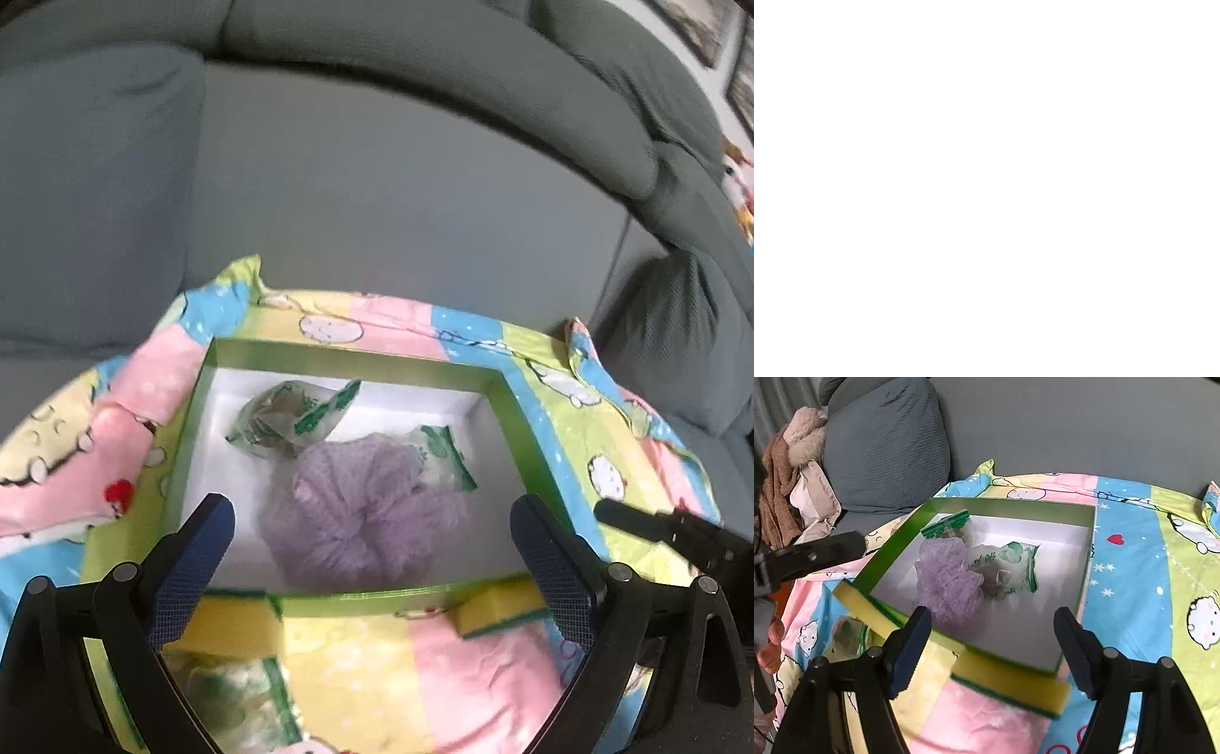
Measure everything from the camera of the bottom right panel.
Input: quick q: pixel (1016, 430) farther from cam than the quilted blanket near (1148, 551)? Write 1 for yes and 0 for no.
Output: 1
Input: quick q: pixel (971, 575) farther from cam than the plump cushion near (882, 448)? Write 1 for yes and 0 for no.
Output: 0
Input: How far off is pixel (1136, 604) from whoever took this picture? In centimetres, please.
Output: around 19.9 centimetres
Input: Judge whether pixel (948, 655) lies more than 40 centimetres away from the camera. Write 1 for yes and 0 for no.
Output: 0
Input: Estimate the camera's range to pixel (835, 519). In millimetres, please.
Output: around 550 millimetres
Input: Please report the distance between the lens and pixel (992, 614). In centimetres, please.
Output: around 24.3 centimetres
